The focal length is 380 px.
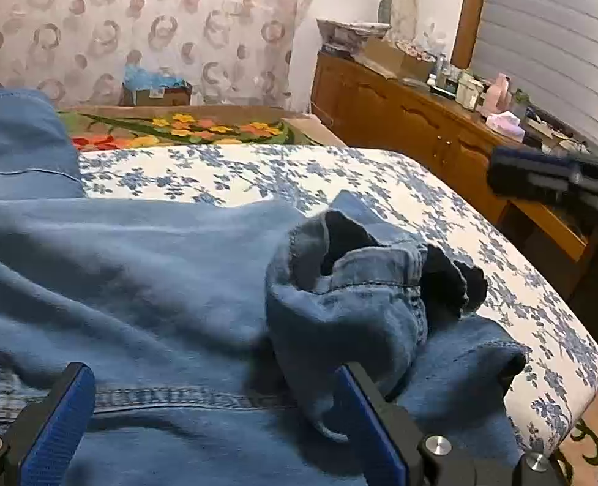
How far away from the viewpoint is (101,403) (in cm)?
12.7

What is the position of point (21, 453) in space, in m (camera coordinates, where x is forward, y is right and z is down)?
(0.054, -0.056, 0.044)

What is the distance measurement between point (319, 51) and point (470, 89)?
998 millimetres

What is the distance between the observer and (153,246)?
193 mm

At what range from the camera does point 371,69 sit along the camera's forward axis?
6.114 feet

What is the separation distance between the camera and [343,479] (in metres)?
0.143

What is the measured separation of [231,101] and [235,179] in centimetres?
189.6

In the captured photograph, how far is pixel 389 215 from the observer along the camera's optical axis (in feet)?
1.393

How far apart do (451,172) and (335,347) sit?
154.5cm

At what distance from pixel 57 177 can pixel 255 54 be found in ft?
6.679

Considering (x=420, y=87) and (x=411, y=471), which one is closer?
(x=411, y=471)

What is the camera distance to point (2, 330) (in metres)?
0.131

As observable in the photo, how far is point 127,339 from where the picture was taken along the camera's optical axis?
15.4 cm

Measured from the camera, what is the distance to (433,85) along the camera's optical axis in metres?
1.733

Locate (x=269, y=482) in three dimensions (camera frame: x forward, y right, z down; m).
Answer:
(0.133, -0.008, 0.097)

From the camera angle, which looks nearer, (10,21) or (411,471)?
(411,471)

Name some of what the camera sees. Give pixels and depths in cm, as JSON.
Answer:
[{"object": "heaped pants", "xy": [162, 303], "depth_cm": 17.3}]

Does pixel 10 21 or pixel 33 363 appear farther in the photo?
pixel 10 21
